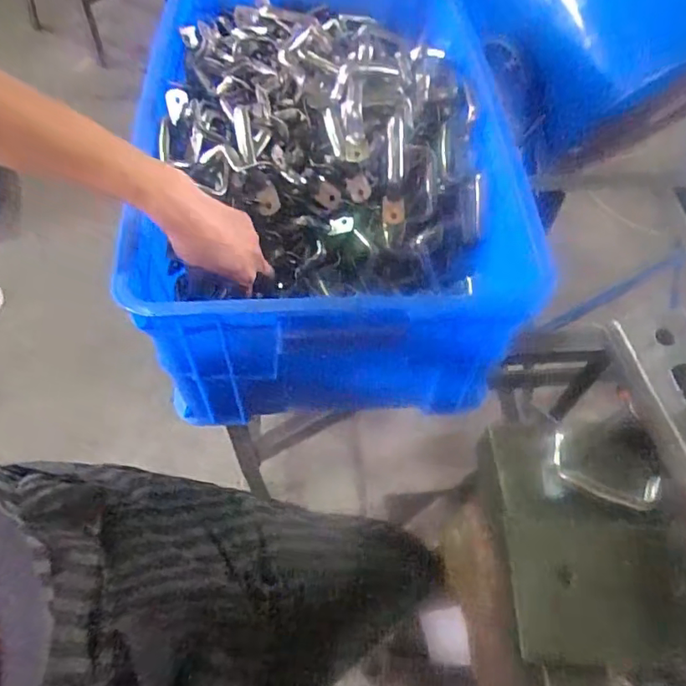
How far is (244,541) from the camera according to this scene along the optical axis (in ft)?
1.591

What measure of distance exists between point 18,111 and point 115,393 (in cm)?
91.5

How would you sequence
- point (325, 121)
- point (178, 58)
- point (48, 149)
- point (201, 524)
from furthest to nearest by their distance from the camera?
point (178, 58) > point (325, 121) > point (201, 524) > point (48, 149)

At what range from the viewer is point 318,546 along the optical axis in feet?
1.780

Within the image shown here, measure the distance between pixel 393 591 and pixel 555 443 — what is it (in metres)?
0.295

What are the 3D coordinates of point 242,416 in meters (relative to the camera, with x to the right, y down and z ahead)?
(-0.102, 0.074, 0.559)

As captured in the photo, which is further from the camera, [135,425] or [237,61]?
[135,425]

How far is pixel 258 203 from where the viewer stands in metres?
0.567

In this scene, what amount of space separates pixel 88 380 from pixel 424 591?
0.910 metres

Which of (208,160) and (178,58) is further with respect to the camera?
(178,58)

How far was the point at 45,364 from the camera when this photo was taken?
122.1cm

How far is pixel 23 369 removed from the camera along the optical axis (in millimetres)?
1215

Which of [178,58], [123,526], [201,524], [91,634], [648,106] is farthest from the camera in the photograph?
[648,106]

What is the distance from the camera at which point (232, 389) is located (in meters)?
0.519

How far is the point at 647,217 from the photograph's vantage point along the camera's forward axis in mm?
1618

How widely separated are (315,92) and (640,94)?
0.505 meters

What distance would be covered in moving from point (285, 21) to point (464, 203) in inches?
11.97

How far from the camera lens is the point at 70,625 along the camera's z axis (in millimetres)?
334

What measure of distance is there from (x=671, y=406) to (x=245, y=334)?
30.8cm

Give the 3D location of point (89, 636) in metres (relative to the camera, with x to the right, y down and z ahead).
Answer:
(-0.155, 0.180, 0.339)

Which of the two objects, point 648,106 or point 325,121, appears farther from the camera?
point 648,106

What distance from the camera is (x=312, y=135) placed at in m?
0.605

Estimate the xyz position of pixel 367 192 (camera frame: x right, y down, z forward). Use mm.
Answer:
(26, -159, 591)
